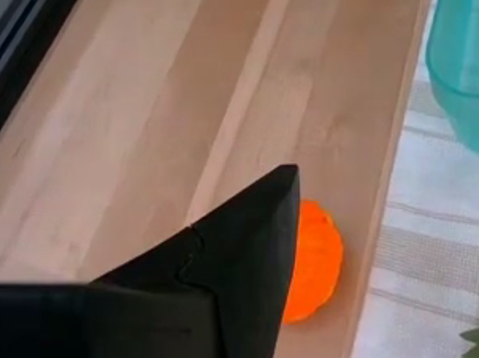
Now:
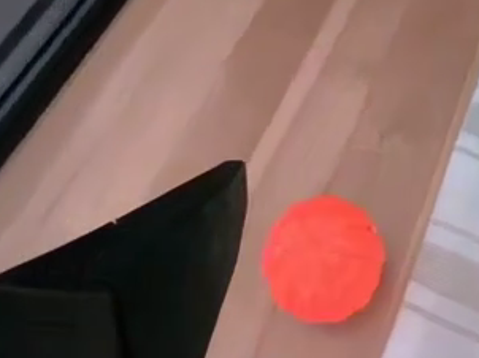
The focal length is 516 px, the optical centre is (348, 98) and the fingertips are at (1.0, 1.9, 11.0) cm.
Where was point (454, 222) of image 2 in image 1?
[410, 202]
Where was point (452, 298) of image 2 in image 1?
[416, 277]
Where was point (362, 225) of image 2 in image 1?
[318, 218]
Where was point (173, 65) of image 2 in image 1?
[116, 85]
